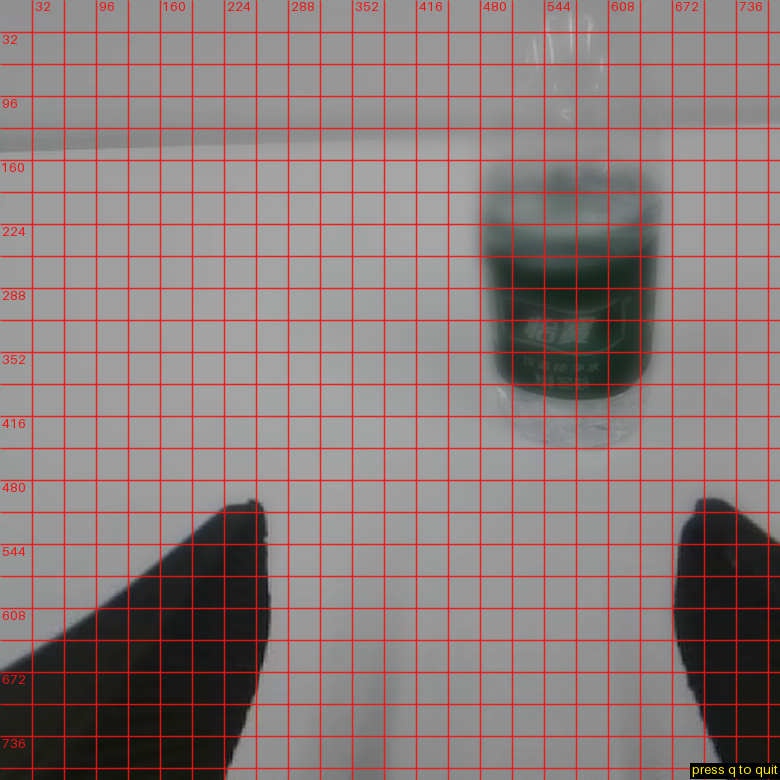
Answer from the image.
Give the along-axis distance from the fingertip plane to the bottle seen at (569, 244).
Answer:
Approx. 13.6 centimetres
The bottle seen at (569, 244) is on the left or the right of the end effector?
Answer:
Right
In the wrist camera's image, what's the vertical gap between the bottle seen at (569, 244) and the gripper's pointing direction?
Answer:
Up by 0.5 centimetres
